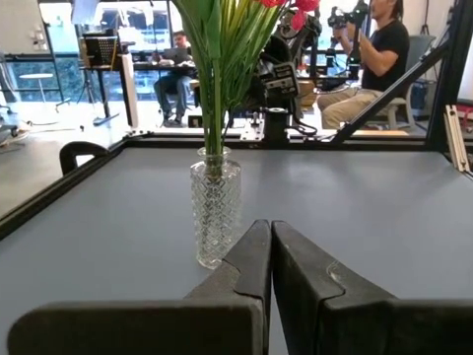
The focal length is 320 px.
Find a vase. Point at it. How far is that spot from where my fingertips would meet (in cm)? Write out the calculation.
Where the fingertips would meet: pixel (270, 236), depth ≈ 11.0 cm
Vase: pixel (216, 172), depth ≈ 33.3 cm
Forward = object depth - fingertip depth = 33.3 - 11.0 = 22.3 cm
Right of the fingertips ≈ -3.5 cm
Down from the fingertips ≈ -2.8 cm
Total distance = √(forward² + right² + down²) = √(22.3² + (-3.5)² + (-2.8)²) = 22.7 cm
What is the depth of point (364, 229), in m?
0.432
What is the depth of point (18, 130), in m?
3.549
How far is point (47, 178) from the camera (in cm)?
256.2
